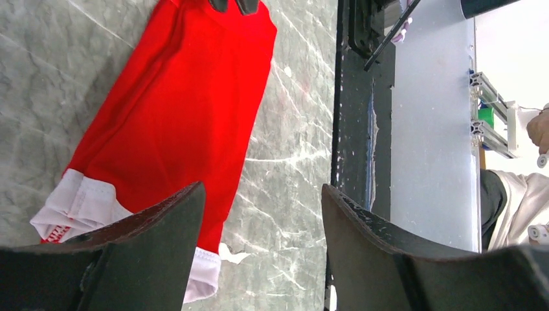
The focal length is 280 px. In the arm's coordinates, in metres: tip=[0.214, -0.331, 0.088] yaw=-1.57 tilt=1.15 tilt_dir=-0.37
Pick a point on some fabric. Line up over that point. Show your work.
Fabric: pixel (166, 137)
Spot straight below the gripper: (210, 190)
Gap right in the image: about -0.034 m
Gap up in the image: about 0.032 m
Image right, in the arm's axes = (cos(yaw), sin(yaw)) = (cos(-1.57), sin(-1.57)) = (0.001, -1.000)
Image up, in the arm's axes = (-sin(yaw), cos(yaw)) = (1.000, 0.001)
Move = gap right * image right + gap up * image up = -0.034 * (0.001, -1.000) + 0.032 * (1.000, 0.001) = (0.032, 0.034) m
New position = tip + move = (0.214, -0.331) + (0.032, 0.034) = (0.246, -0.297) m
Distance to move = sqrt(0.032^2 + 0.034^2) = 0.047 m
Lined up already (within 0.02 m)? 0.047 >= 0.02, so no
